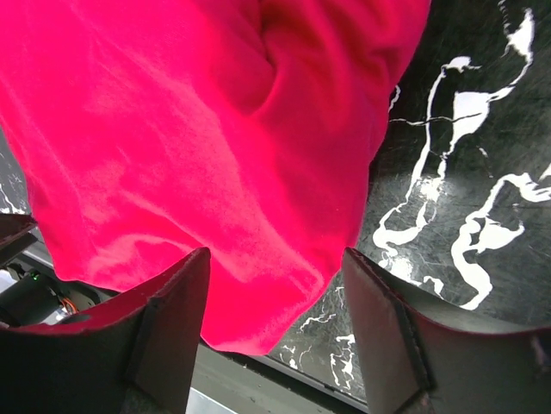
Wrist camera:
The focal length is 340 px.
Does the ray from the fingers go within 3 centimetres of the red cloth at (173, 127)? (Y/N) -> N.
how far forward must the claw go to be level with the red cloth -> 7.9 centimetres.
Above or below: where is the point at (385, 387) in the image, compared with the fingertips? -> Below.
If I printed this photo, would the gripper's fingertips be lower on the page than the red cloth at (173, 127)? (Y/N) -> Y.
